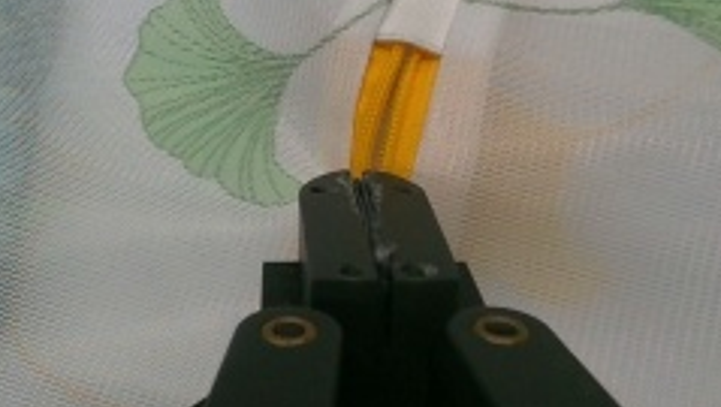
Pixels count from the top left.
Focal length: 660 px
How far is it from point (x=158, y=125) over to point (x=215, y=345) in metres? A rough figure will do. Tell me briefly. Answer: Somewhere around 0.05 m.
What distance is point (x=215, y=345) from the camera at in metres? A rough figure will do. Tell me briefly. Answer: 0.11 m or so.
What distance is point (x=598, y=4) from the camera at in metres? A rough figure will do. Tell me briefly. Answer: Roughly 0.13 m from the viewpoint.
I'd like to know which is nearer the camera: point (x=158, y=125) or point (x=532, y=363). Tell me briefly. Answer: That's point (x=532, y=363).
How long would a straight line from point (x=209, y=206) to point (x=665, y=52) be in metres? A rough figure will do. Tell me briefly. Answer: My estimate is 0.09 m.
Find the real distance, not the image one, between point (x=598, y=4) and point (x=532, y=363). [metres] A rough figure will do. Tell me briefly. Answer: They're about 0.08 m apart.
What depth would a depth sensor at the camera report for point (x=209, y=206) in metres? A rough figure will do. Tell me briefly. Answer: 0.12 m, roughly.
